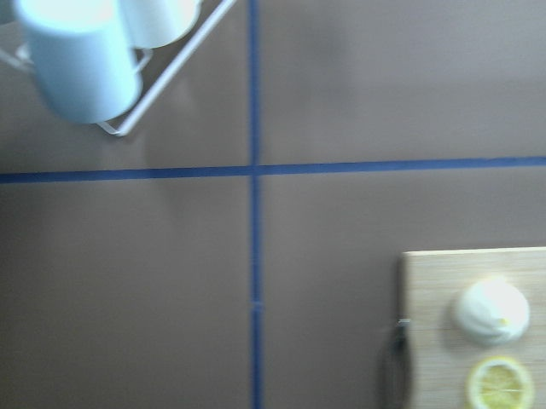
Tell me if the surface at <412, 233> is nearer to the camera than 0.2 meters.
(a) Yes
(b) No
b
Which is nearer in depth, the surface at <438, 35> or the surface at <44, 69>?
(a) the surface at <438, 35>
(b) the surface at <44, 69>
b
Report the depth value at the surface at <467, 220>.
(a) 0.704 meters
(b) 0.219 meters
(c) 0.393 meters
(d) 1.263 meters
c
